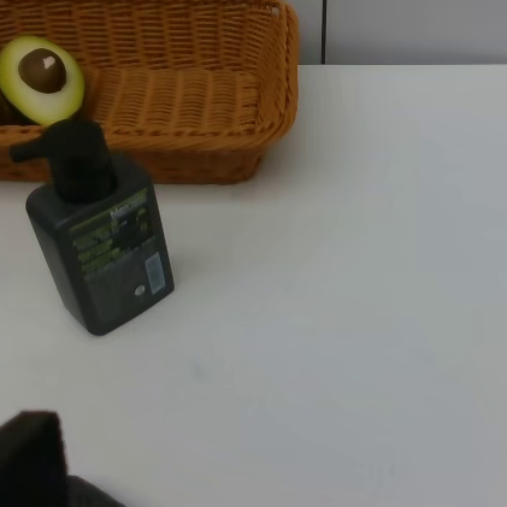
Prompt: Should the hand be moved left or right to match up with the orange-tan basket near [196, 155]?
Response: Aligning the TCP with the orange-tan basket requires a shift to the left.

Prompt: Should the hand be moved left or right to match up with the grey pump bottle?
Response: Aligning the TCP with the grey pump bottle requires a shift to the left.

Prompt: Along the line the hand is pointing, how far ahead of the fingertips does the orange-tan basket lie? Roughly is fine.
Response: Counting only the direction the gripper points, the orange-tan basket is ahead of the jaw tips by 40 centimeters.

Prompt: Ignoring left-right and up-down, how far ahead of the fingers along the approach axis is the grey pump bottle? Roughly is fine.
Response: The grey pump bottle lies ahead of the gripper tips, along the gripper axis, by 28 centimeters.

